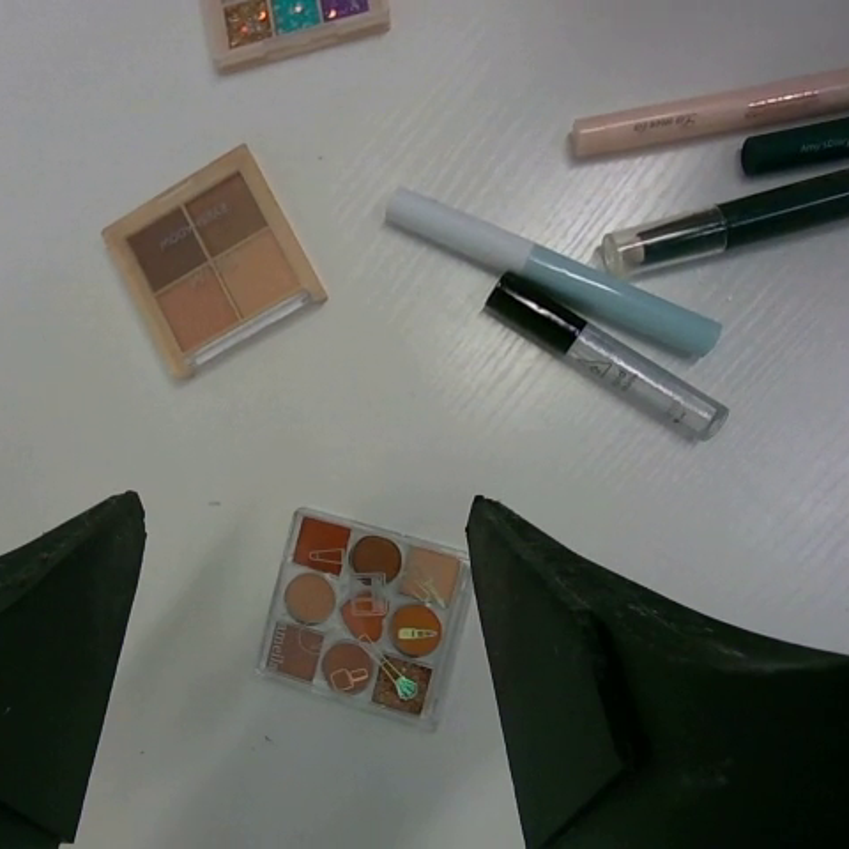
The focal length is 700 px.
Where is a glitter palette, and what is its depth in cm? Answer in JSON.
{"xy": [248, 30], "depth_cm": 27.1}
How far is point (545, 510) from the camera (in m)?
0.250
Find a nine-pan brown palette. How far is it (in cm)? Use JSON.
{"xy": [370, 600], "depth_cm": 25.8}
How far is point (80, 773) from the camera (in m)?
0.116
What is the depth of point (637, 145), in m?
0.245
